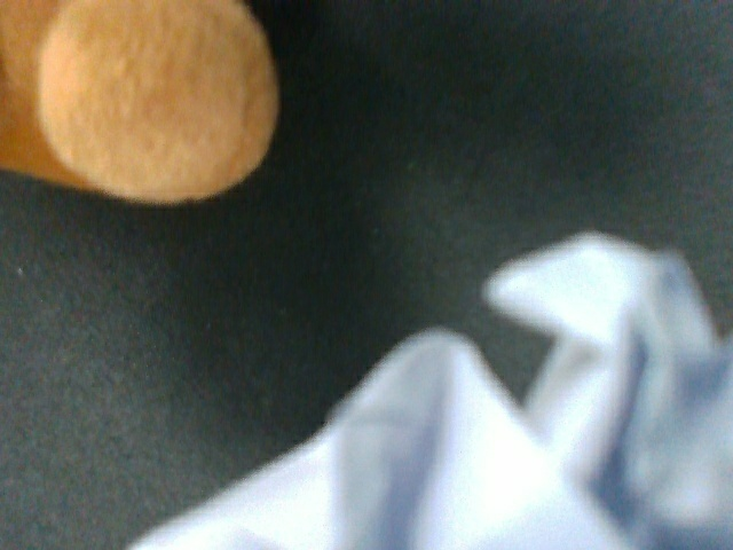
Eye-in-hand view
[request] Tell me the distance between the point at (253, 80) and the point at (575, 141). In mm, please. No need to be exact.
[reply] About 84 millimetres
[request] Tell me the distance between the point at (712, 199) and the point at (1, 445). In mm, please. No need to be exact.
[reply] About 161 millimetres
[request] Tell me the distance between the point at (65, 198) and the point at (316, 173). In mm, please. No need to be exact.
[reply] About 54 millimetres
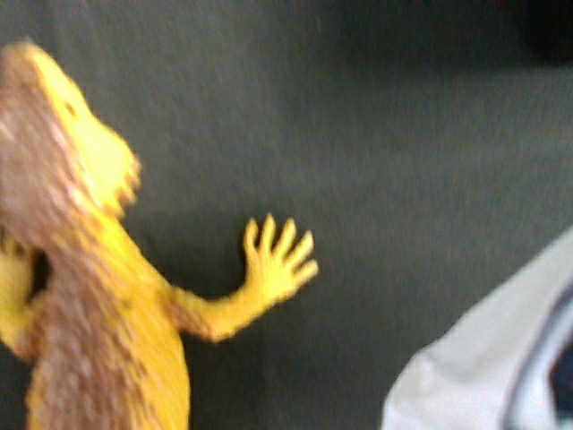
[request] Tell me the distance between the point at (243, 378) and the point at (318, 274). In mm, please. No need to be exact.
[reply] About 40 millimetres
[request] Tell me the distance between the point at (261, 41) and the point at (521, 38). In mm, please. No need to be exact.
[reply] About 77 millimetres
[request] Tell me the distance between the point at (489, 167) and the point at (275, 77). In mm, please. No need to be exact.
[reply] About 70 millimetres
